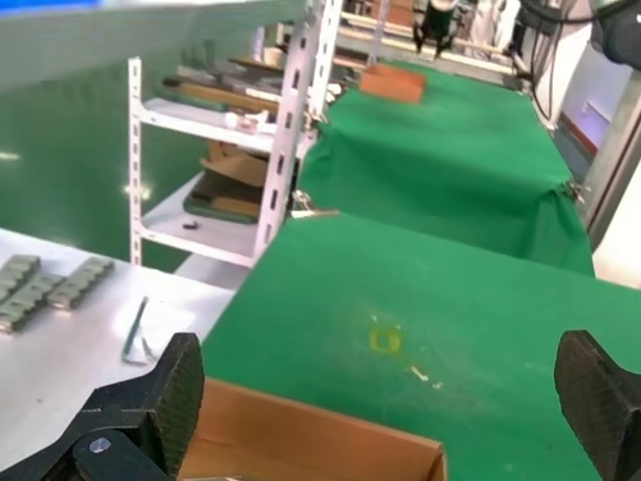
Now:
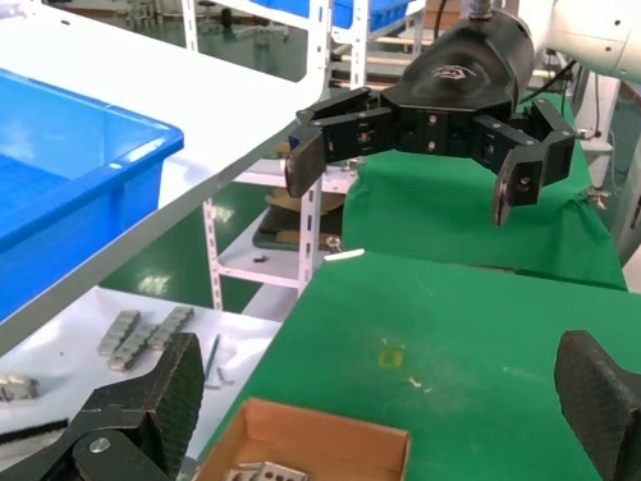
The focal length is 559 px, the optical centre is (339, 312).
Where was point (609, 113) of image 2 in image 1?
[553, 125]
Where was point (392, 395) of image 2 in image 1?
[394, 390]
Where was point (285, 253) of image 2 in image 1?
[220, 223]
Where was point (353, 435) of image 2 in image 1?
[360, 444]
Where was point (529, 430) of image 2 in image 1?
[571, 446]
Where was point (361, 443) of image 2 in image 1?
[370, 455]
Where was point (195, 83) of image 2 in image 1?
out of view
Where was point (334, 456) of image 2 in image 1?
[325, 471]
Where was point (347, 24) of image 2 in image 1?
out of view
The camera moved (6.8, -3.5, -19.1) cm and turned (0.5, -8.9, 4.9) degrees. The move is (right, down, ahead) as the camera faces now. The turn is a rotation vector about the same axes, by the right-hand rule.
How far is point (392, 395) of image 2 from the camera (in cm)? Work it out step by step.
Same point in image 1: (394, 390)
Lens distortion: small
Without the rotation = (394, 390) rotated by (-0.5, 8.9, -4.9) degrees = (491, 388)
Disparity in x = 491 - 392 = 99 px
Pixels from centre = 491 - 339 = 152 px
Depth = (focal length * move right - pixels from centre * move ahead) / disparity = (559 * 6.8 - 152 * (-19.1)) / 99 = (3801.2 - (-2903.2)) / 99 = 6704.4 / 99 = 67.7 cm
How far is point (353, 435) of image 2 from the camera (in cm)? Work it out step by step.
Same point in image 1: (360, 444)
Lens distortion: small
Without the rotation = (360, 444) rotated by (-0.5, 8.9, -4.9) degrees = (460, 446)
Disparity in x = 460 - 353 = 107 px
Pixels from centre = 460 - 339 = 121 px
Depth = (focal length * move right - pixels from centre * move ahead) / disparity = (559 * 6.8 - 121 * (-19.1)) / 107 = (3801.2 - (-2311.1)) / 107 = 6112.3 / 107 = 57.1 cm
